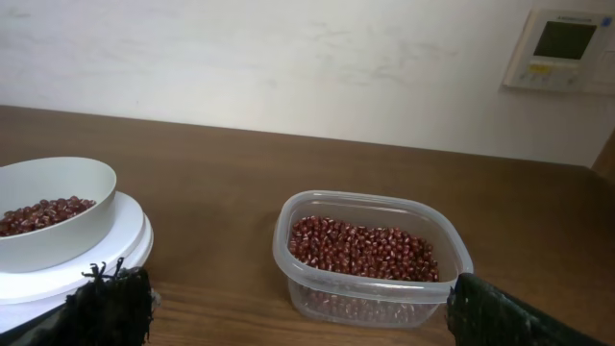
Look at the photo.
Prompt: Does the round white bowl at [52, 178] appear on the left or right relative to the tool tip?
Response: Left

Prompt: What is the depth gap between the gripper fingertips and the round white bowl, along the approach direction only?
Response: 20.0 centimetres

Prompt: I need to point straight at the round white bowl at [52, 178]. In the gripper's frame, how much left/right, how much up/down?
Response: 24.9 centimetres left, 6.0 centimetres down

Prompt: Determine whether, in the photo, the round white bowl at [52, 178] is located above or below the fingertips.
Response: Above

